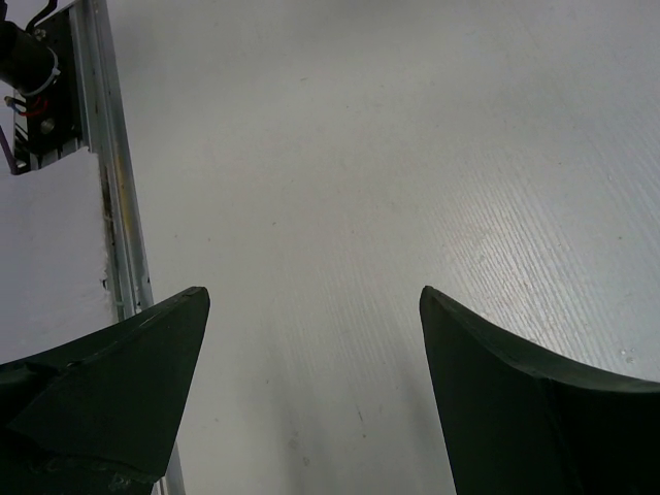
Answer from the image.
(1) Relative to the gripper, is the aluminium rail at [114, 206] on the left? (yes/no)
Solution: yes
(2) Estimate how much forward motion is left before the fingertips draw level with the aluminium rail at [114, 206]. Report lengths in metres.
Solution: 0.218 metres ahead.
